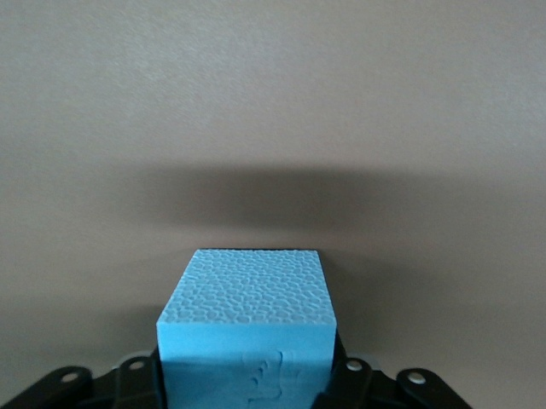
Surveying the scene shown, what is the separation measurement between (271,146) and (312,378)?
9.4cm

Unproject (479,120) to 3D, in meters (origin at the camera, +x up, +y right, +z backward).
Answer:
(0.040, 0.094, -0.151)

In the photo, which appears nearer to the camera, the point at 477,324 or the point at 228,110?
the point at 228,110

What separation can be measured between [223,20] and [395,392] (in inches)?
5.86

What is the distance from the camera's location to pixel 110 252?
15.6cm

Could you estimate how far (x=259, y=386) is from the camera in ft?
0.38

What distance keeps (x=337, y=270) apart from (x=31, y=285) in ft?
0.49

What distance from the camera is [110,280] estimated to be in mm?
160

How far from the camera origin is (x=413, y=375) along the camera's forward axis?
0.10 metres

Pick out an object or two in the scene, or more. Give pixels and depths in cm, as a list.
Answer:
- blue block (245, 327): 10.8 cm

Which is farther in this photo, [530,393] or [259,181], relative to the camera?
[530,393]

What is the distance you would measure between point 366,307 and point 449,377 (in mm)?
71

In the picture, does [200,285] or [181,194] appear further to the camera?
[181,194]

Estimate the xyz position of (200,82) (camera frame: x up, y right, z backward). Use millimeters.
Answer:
(53, -32, -138)

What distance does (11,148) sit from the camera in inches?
5.43

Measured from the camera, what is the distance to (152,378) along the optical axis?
105mm

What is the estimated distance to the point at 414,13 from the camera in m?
0.14

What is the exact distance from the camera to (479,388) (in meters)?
0.19
